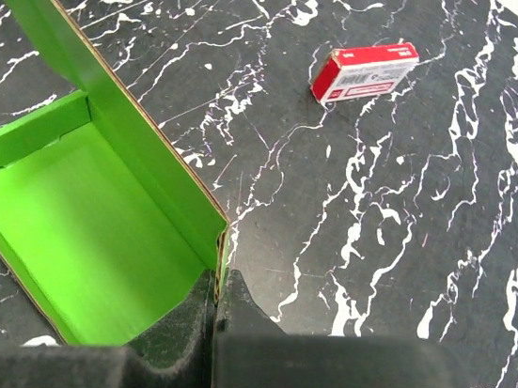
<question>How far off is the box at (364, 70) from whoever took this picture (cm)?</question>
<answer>28</answer>
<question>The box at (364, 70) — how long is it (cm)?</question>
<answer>7</answer>
